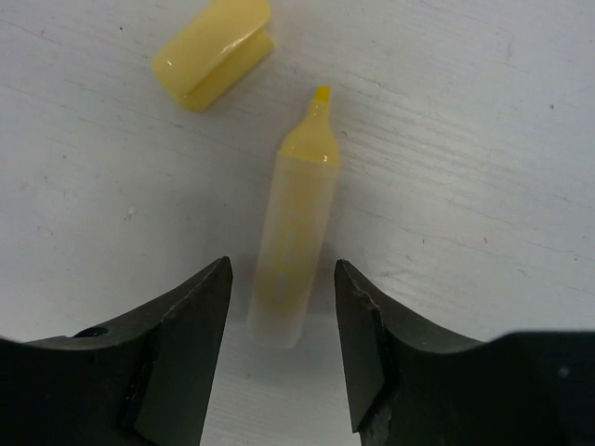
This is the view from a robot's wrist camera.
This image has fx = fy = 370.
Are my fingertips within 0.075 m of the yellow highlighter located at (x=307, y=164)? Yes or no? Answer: yes
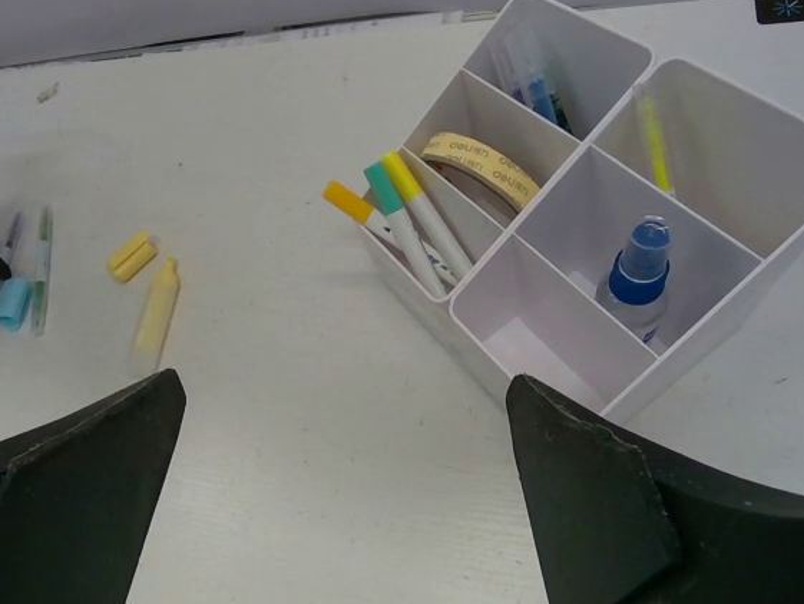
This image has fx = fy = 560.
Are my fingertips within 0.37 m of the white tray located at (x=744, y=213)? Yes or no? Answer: yes
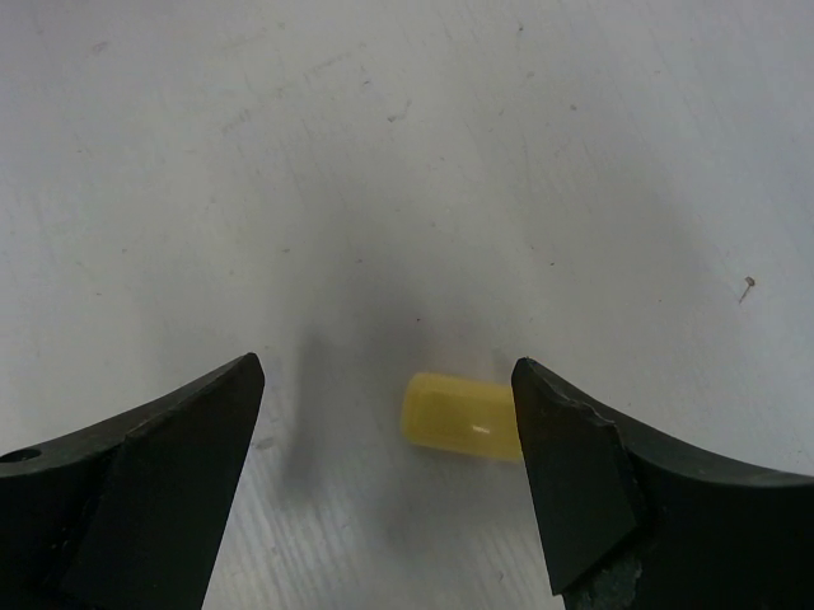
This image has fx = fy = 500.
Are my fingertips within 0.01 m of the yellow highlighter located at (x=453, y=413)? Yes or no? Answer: no
